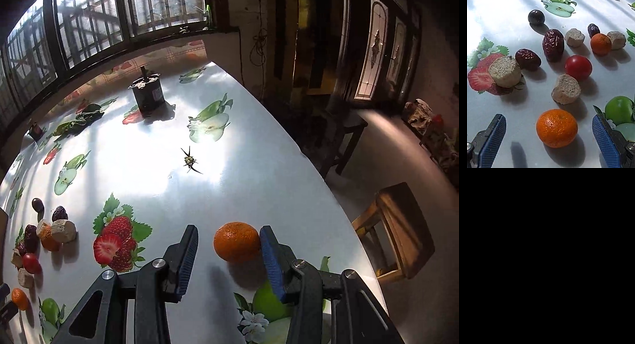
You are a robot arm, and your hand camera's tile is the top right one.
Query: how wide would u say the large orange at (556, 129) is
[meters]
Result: 0.035 meters
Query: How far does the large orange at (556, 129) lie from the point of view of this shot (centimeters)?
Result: 11.4 centimeters
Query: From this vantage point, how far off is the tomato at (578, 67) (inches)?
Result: 6.3 inches
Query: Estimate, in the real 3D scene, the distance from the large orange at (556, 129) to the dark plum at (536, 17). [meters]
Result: 0.165 meters
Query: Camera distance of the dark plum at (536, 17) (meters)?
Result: 0.211 meters
